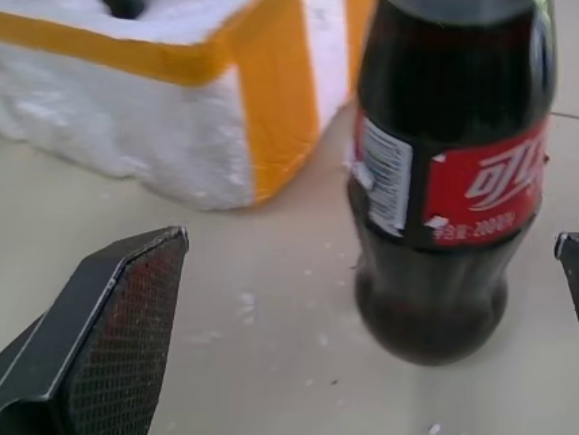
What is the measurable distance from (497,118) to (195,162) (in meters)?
0.131

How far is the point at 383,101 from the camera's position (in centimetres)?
12.7

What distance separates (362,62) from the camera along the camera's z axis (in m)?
0.133

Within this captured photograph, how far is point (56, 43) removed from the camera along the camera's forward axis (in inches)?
7.85

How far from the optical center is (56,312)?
0.067 metres

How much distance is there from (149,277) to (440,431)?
0.465ft

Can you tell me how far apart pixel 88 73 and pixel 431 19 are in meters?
0.141

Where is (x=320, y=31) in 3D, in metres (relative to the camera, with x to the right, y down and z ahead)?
(0.015, -0.086, 0.246)

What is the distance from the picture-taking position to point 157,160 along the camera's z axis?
0.228m

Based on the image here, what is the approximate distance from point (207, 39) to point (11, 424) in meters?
0.149

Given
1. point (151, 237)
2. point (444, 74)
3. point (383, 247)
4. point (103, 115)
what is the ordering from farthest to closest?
point (103, 115) > point (383, 247) > point (444, 74) > point (151, 237)

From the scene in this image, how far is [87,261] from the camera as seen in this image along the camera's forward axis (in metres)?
0.076

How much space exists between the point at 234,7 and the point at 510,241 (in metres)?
0.125

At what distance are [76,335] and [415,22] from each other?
0.092 m

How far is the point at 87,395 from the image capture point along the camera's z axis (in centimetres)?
6.2

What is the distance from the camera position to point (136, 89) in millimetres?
197

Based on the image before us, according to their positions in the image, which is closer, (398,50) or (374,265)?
(398,50)

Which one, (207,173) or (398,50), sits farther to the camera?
(207,173)

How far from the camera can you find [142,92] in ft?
0.643

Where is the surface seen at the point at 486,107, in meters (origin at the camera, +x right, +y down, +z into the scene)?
(0.046, -0.026, 0.123)

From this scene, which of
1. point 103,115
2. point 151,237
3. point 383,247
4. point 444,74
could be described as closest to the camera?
point 151,237

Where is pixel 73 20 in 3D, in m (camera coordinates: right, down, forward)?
(-0.077, -0.070, 0.189)

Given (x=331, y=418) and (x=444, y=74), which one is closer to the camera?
(x=444, y=74)
